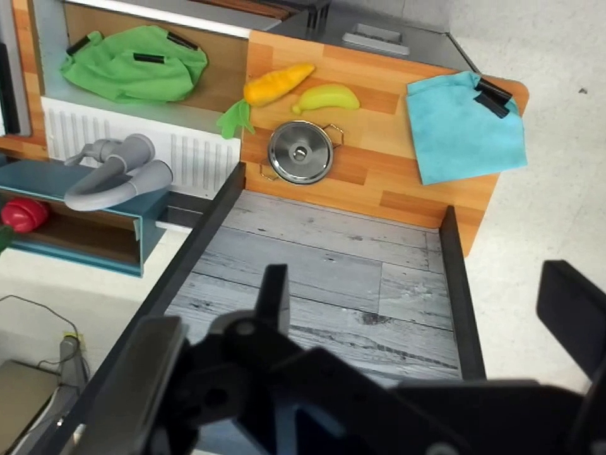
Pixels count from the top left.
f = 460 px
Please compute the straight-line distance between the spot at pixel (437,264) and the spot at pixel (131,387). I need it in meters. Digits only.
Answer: 0.60
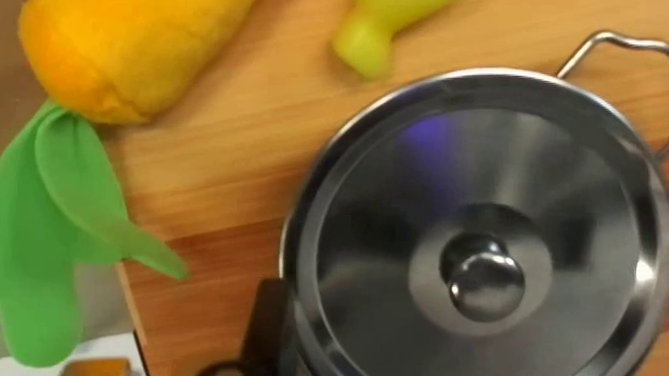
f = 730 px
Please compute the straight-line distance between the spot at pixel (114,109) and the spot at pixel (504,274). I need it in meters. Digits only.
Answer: 0.10
